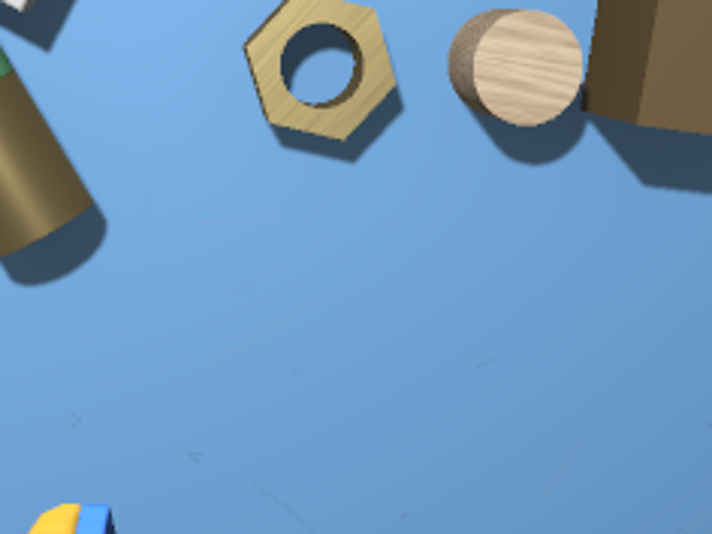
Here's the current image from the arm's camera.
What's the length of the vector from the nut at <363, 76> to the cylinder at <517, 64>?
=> 4.4 centimetres
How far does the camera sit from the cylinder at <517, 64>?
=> 38.3 centimetres
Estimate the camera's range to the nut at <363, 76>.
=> 39.1 centimetres
